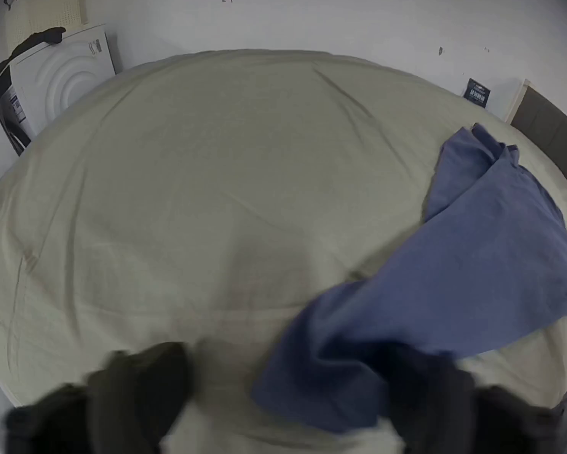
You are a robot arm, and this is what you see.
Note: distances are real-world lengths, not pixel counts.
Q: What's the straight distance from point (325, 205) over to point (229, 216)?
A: approx. 71 mm
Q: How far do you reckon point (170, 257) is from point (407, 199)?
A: approx. 194 mm
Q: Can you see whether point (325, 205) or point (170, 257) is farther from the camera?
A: point (325, 205)
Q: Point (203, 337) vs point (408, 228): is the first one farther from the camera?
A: no
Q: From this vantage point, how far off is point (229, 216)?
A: approx. 151 mm
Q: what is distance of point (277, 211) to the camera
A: approx. 155 mm
